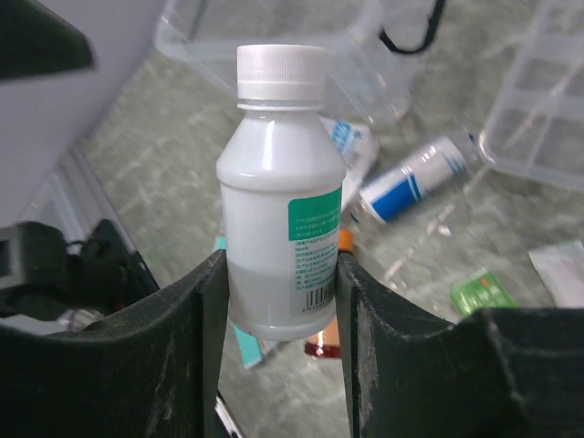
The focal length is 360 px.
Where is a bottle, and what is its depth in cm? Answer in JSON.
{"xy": [281, 182], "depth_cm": 11.1}
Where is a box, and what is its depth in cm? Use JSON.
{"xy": [351, 78], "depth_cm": 26.8}
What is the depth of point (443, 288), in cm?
27.5
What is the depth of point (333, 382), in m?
0.30
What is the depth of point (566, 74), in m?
0.27
